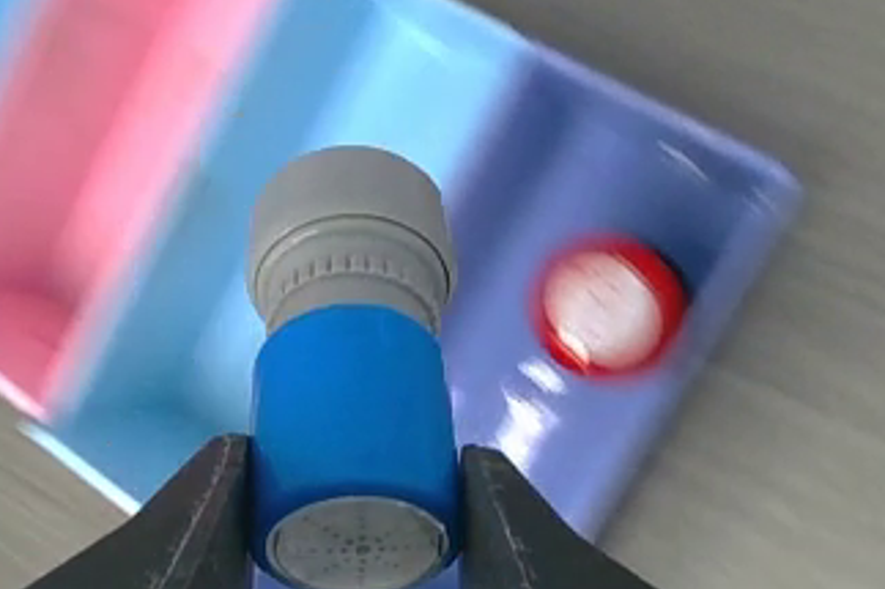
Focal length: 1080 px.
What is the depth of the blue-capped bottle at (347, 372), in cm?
14.5
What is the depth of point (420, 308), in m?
0.151
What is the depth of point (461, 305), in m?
0.344
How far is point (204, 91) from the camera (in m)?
0.387
